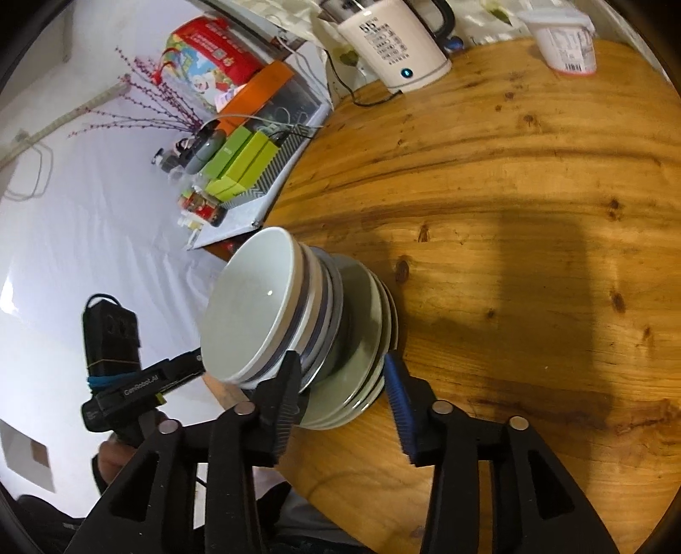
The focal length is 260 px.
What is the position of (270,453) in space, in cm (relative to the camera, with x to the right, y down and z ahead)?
(-2.0, 4.7, 6.2)

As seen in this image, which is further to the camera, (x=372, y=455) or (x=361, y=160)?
(x=361, y=160)

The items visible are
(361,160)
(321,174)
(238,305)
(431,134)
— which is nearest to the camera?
(238,305)

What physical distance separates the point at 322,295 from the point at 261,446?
10.2 centimetres

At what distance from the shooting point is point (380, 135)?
343 millimetres

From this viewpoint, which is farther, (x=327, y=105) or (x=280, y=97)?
(x=327, y=105)

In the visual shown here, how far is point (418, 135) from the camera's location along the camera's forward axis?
0.928ft

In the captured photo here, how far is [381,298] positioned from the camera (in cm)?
18.1

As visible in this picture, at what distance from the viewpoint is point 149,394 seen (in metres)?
0.15

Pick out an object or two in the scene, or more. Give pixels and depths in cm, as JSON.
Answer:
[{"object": "bowls", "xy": [256, 307], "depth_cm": 17.7}]

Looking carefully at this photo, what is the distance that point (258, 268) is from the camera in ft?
0.60

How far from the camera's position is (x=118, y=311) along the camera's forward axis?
197mm

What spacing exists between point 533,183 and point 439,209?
92mm

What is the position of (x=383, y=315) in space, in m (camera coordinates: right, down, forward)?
(0.029, 0.018, 0.174)

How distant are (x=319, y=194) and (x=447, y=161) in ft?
0.67

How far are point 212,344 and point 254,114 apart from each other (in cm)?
64.9

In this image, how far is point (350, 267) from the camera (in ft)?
0.68

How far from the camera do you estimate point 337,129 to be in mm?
466
